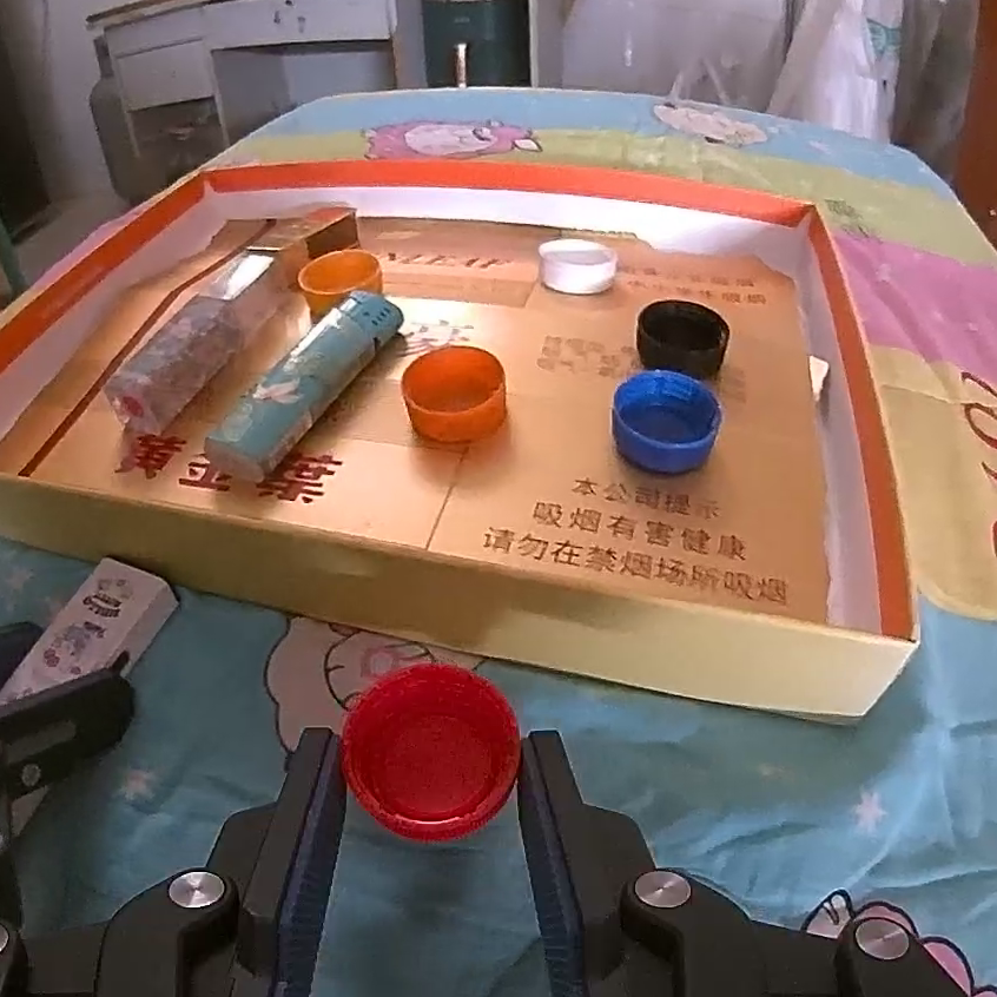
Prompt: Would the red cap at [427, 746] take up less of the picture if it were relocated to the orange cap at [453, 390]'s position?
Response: yes

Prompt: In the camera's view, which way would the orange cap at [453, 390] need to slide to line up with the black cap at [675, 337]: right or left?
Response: right

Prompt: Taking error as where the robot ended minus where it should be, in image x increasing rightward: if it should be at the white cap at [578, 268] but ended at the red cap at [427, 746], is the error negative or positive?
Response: negative

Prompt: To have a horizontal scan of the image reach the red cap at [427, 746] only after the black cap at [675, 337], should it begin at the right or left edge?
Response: right

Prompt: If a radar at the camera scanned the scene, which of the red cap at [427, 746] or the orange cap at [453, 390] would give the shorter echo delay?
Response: the red cap

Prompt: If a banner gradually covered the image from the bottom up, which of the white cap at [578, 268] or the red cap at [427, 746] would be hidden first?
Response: the red cap

